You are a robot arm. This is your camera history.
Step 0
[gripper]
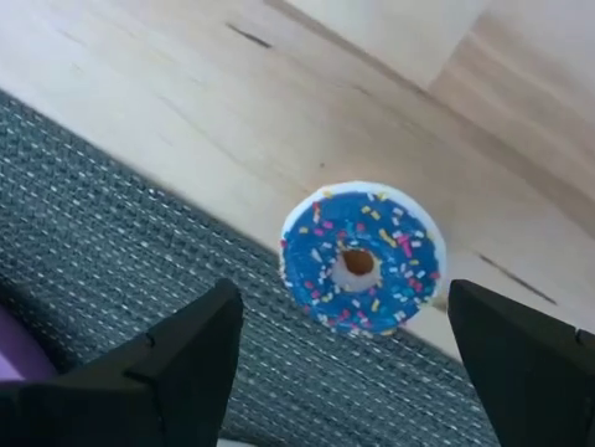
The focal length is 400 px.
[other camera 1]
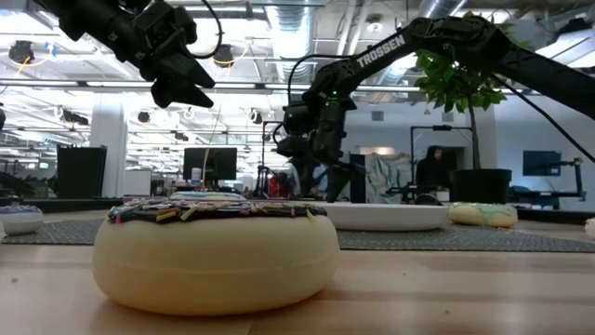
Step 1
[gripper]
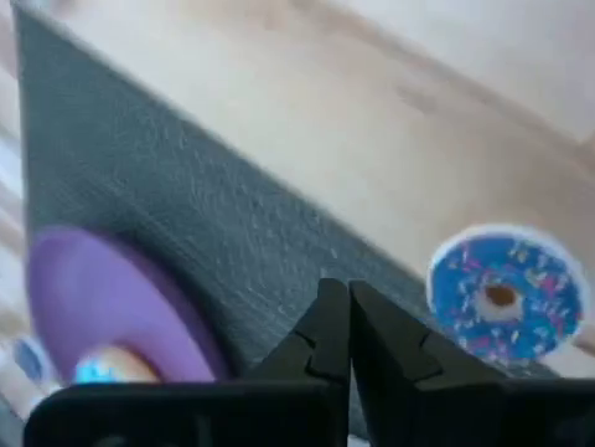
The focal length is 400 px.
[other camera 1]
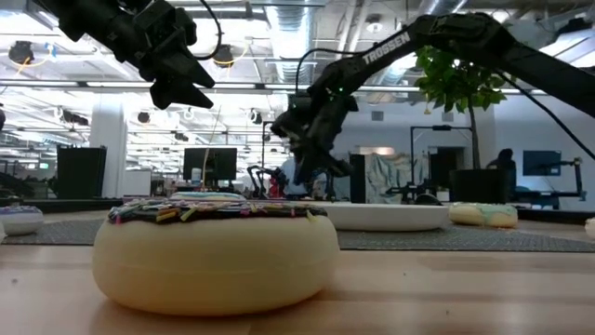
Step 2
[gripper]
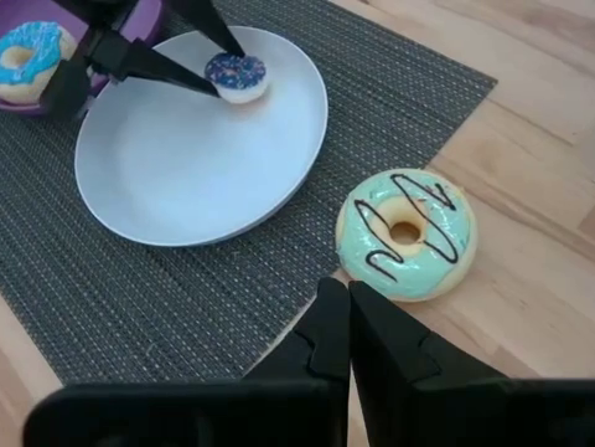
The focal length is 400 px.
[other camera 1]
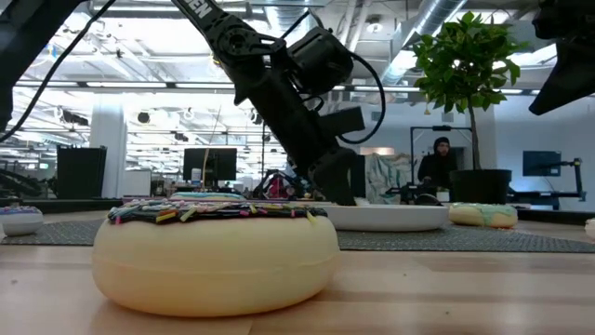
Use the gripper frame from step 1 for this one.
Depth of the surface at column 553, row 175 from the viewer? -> 127 mm
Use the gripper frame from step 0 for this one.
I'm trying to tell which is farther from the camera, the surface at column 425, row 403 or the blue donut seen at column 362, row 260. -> The surface at column 425, row 403
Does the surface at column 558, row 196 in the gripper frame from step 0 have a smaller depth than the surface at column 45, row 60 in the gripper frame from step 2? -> Yep
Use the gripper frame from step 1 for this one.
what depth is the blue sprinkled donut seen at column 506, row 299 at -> 135 mm
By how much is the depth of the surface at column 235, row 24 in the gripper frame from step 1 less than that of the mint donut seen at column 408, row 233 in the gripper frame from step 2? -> 78 mm
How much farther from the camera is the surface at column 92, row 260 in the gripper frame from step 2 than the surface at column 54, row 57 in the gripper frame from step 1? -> 52 mm
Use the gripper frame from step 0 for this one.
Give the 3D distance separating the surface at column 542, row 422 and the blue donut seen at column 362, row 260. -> 61 mm
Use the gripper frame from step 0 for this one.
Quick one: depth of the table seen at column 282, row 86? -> 118 mm
